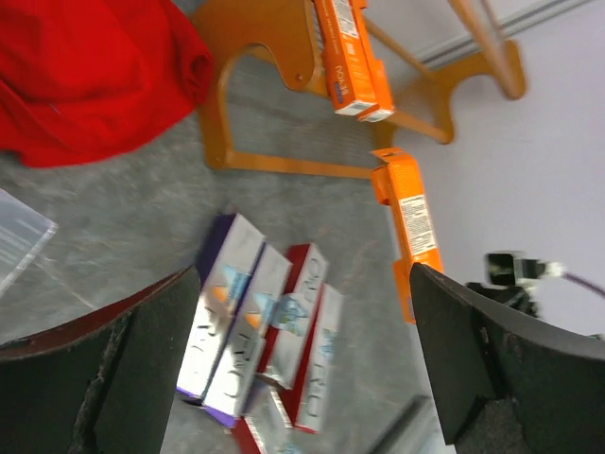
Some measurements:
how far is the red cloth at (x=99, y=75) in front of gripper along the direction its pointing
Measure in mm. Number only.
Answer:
222
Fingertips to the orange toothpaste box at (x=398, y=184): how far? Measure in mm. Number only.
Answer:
228
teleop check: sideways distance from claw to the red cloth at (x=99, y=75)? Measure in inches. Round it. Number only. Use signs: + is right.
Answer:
-7
